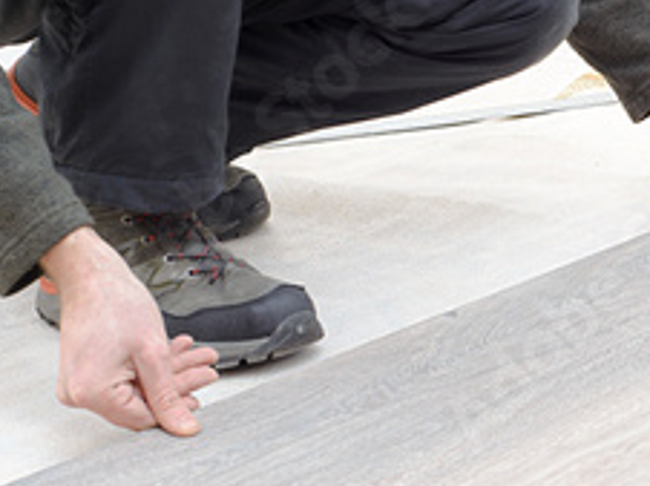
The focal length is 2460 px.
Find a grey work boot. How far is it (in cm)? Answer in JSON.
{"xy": [202, 289], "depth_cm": 220.4}
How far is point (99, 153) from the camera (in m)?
2.135
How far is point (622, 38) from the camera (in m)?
2.386
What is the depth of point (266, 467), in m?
1.955
